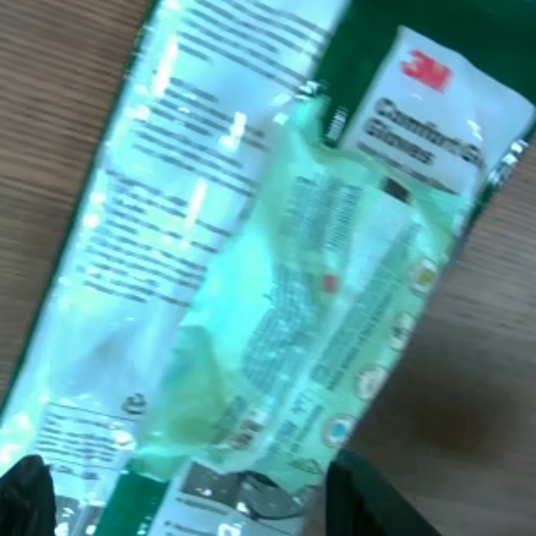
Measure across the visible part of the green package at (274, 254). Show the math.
Actual size: about 11.4 cm
Endpoints: (97, 153), (411, 333)
Apparent size = sqrt((411 - 97)^2 + (333 - 153)^2) = 362 px
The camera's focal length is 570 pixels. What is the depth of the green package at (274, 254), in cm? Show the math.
Depth = focal length * actual size / apparent size = 570 * 11.4 / 362 = 18.0 cm
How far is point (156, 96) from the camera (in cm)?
17.5
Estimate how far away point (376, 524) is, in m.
0.072
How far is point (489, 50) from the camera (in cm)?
18.6
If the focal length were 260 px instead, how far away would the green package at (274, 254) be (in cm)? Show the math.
Depth = focal length * actual size / apparent size = 260 * 11.4 / 362 = 8.2 cm
